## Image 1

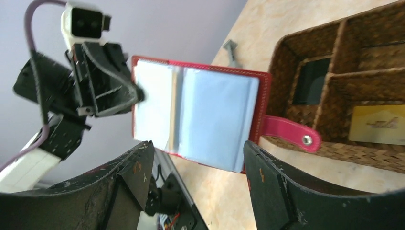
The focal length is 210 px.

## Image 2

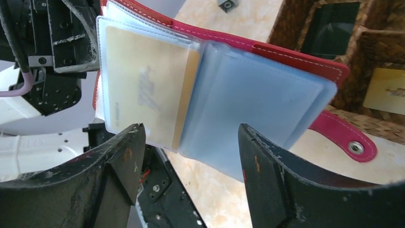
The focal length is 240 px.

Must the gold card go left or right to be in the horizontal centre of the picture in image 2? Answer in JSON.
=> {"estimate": "left"}
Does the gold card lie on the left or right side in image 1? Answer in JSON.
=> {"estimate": "right"}
